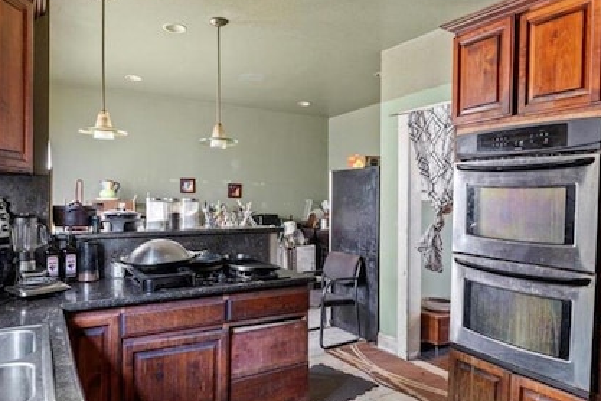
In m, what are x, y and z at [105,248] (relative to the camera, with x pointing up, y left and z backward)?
(-0.29, 1.18, -2.70)

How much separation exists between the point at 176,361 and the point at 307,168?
5356 mm

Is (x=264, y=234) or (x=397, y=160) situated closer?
(x=264, y=234)

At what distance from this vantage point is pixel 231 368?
2409 mm

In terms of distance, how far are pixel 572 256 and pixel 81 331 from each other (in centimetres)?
224

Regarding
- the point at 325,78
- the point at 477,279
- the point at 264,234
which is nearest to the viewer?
the point at 477,279

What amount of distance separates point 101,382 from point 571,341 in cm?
217

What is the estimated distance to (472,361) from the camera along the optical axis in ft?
8.04

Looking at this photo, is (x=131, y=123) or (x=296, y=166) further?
(x=296, y=166)

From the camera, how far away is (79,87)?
18.3ft

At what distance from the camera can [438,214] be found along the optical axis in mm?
3860

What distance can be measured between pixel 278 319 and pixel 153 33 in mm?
2682

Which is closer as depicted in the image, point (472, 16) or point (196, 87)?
point (472, 16)

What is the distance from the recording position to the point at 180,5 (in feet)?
10.7

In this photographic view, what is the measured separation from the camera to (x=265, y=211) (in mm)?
7001

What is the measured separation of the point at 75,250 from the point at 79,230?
0.30 meters

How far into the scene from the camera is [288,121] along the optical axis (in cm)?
722

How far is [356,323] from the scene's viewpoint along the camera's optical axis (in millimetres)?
4414

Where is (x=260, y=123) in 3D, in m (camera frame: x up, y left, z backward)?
(1.18, 0.62, -6.96)

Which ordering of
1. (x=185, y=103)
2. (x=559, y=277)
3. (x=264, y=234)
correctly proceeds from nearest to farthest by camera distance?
1. (x=559, y=277)
2. (x=264, y=234)
3. (x=185, y=103)

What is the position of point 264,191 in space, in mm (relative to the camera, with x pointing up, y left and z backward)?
(139, 559, -6976)

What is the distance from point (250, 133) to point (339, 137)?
1.52 metres

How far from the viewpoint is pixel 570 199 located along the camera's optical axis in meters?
2.04
